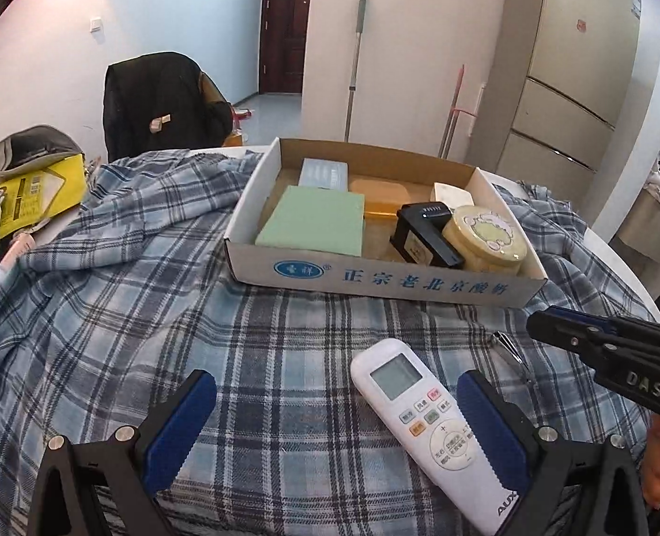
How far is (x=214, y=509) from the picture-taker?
0.314ft

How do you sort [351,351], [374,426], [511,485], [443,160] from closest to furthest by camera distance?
[511,485] < [374,426] < [351,351] < [443,160]

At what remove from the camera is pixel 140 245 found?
0.718 ft

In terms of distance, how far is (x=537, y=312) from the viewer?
14.9 centimetres

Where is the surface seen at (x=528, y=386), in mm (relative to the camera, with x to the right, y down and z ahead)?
(143, 83, 160)

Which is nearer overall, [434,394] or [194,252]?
[434,394]

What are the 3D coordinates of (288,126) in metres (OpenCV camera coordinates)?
(-0.414, -1.400, 2.603)

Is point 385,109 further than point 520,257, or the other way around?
point 385,109

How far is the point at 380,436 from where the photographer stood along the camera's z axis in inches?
5.42

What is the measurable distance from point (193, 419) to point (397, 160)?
12.42 inches

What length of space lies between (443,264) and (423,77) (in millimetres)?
1467

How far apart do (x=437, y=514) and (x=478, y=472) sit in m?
0.032

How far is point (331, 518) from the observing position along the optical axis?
0.332 feet

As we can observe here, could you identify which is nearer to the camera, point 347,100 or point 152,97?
point 152,97

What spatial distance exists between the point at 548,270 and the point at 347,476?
11.16 inches

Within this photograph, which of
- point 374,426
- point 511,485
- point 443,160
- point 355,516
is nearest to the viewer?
point 511,485

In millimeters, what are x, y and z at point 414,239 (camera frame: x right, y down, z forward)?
(65, -23, 216)

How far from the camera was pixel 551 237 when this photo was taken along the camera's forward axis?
0.871ft

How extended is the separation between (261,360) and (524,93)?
4.059 feet

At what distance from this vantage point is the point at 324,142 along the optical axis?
0.302 meters

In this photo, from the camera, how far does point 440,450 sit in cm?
11.8

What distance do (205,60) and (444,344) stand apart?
125.31 inches

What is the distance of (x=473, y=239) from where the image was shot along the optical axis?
0.628ft
